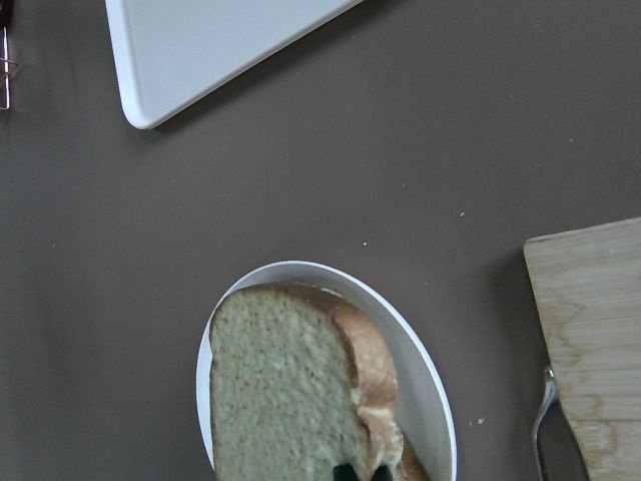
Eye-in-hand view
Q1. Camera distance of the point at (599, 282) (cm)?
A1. 20.5 cm

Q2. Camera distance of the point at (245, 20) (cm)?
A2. 34.4 cm

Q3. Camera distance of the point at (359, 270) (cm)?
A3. 29.7 cm

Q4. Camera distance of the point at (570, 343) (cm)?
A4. 21.2 cm

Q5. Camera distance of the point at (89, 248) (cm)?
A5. 48.9 cm

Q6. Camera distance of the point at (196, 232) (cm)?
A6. 38.8 cm

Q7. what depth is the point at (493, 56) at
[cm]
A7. 24.5 cm

